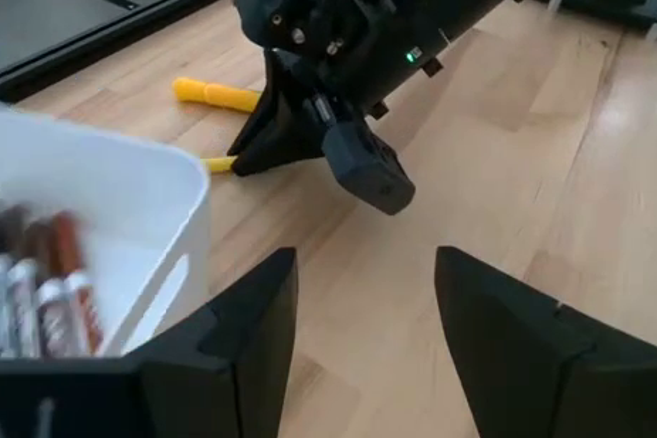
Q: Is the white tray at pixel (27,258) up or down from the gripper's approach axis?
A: down
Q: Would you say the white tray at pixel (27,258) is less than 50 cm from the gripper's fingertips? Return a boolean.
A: true
